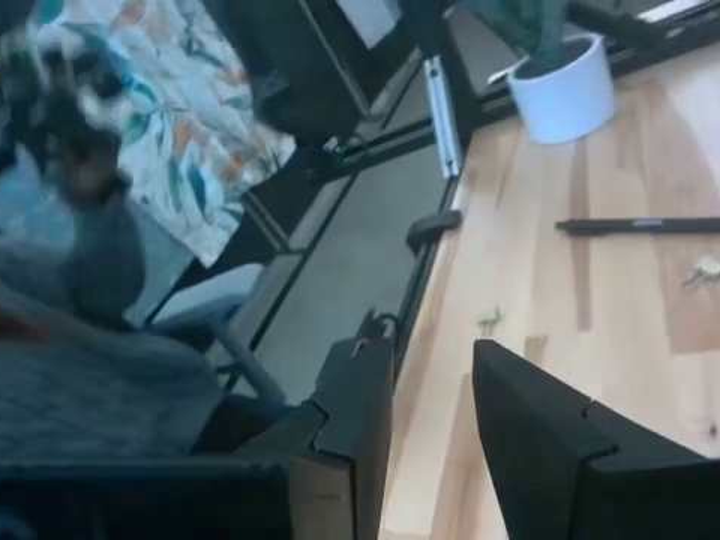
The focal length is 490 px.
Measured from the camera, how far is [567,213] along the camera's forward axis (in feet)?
1.34

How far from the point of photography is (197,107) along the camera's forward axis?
2.39m

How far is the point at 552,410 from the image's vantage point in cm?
7.0

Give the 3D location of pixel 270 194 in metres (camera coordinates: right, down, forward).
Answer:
(-0.487, -0.417, 2.730)

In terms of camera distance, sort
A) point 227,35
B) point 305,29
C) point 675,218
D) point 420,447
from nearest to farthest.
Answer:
point 420,447 → point 675,218 → point 227,35 → point 305,29

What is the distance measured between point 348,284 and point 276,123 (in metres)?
1.51

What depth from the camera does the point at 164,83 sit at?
7.459ft

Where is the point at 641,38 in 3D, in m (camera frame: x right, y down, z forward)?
(0.310, -0.255, 0.518)

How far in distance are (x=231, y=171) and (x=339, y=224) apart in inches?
25.18

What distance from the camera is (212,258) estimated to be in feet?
7.53

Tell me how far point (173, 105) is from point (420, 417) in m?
2.31

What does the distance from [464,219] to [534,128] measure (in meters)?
0.13

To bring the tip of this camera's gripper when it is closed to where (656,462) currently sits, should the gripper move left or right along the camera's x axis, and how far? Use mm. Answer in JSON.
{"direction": "right", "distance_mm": 18}

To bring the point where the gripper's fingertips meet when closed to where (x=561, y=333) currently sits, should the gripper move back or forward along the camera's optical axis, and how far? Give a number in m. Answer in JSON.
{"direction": "forward", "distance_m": 0.212}

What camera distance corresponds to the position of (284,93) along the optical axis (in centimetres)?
68.9

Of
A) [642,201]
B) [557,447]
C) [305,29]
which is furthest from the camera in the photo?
[305,29]

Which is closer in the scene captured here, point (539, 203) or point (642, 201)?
point (642, 201)

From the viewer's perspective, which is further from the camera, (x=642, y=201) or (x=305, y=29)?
(x=305, y=29)

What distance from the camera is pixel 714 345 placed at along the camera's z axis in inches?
10.09

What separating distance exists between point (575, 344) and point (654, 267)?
3.12 inches

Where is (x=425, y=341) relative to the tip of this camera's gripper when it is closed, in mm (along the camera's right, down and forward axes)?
(36, 38, 279)

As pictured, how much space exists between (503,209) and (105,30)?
2.23 metres

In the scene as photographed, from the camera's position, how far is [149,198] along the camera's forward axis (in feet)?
6.82

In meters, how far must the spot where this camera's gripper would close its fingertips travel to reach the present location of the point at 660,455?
0.06

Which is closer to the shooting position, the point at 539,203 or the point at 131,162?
the point at 539,203

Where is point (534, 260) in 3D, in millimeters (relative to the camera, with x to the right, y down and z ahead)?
(142, -8, 389)

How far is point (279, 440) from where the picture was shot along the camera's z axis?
0.06m
